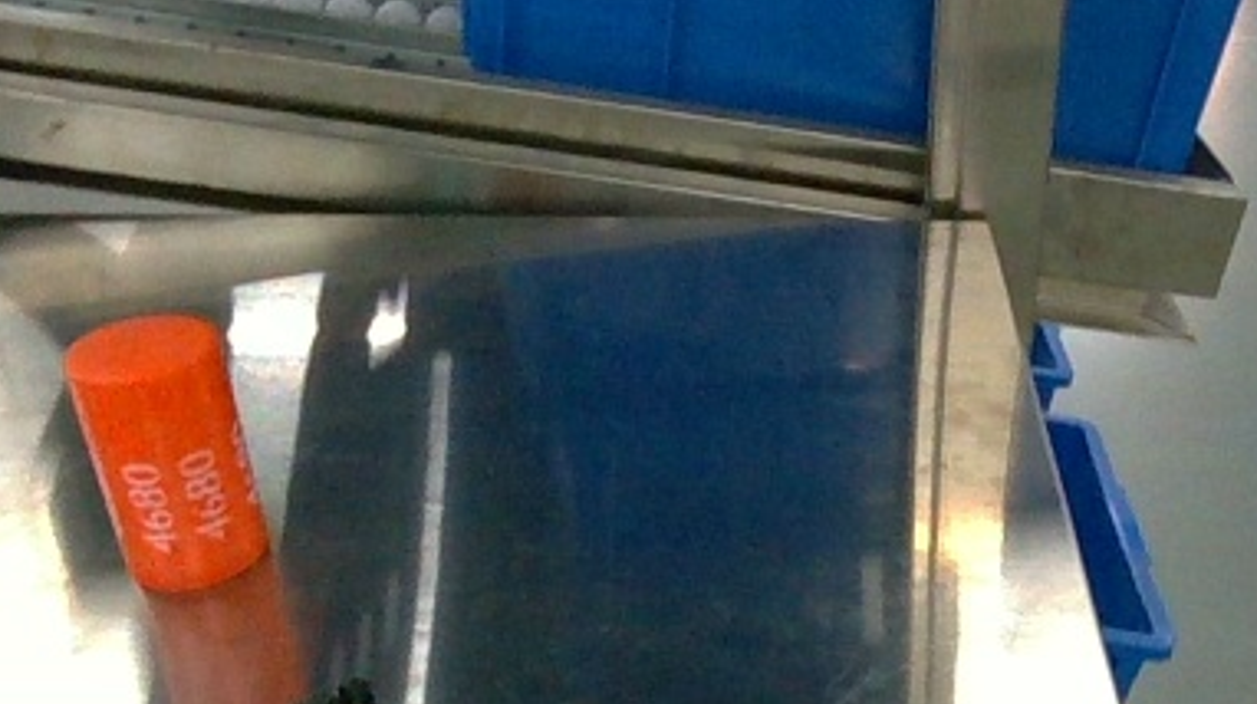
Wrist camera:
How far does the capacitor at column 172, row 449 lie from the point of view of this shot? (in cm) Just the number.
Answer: 41.9
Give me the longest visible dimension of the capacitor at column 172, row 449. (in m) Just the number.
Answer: 0.093
